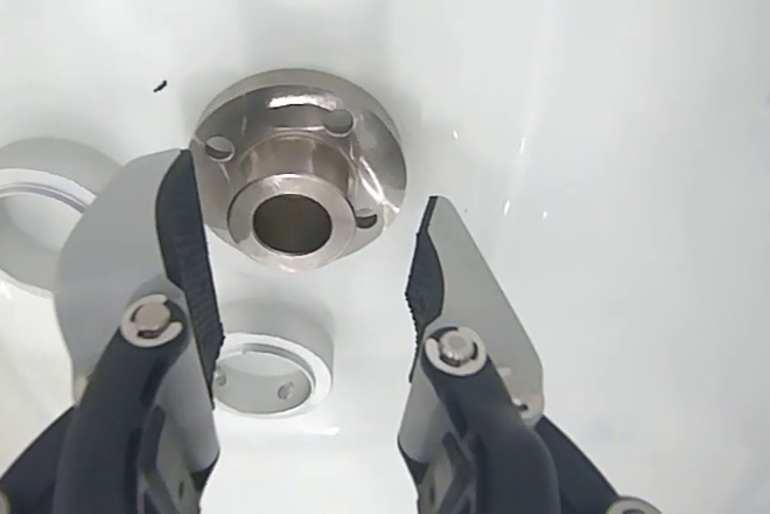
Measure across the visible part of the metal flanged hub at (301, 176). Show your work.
Real span ≈ 4.7 cm
Opposite edges: (279, 69), (320, 267)
Span in pixels = √((320 − 279)² + (267 − 69)²) = 202 px
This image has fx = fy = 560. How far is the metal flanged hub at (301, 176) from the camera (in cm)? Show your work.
Distance from the camera = focal length × real span ÷ span in pixels = 560 × 4.7 ÷ 202 = 13.0 cm
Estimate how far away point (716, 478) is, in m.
0.254
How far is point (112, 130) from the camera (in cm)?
14.5
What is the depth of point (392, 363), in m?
0.199
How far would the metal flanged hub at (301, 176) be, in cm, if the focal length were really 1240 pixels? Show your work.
Distance from the camera = focal length × real span ÷ span in pixels = 1240 × 4.7 ÷ 202 = 28.9 cm
